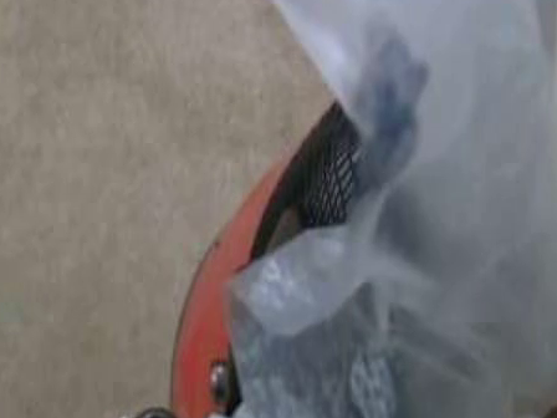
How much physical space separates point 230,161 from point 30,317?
22.7 cm

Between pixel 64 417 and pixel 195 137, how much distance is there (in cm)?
24.7

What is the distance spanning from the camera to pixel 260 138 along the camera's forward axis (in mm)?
640

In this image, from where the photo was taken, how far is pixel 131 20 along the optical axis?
65.0 cm

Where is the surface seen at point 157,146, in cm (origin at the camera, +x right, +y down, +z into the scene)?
(-11.8, -4.5, 59.1)

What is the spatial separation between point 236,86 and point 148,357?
26.0cm

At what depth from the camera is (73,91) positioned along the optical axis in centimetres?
58.5

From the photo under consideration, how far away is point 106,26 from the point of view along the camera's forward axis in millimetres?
635

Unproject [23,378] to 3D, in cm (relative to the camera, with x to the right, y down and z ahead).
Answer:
(-19.6, 9.8, 45.5)

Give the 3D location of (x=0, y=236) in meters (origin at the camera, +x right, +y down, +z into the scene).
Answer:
(-0.231, 0.017, 0.496)

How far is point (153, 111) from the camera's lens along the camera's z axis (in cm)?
60.7

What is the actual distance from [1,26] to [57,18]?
0.06m

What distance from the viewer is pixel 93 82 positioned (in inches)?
23.52

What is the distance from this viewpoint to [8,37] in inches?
23.08

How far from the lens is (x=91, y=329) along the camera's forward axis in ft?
1.60

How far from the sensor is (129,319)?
0.50 m

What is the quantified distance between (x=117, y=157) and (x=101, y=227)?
6.1 cm
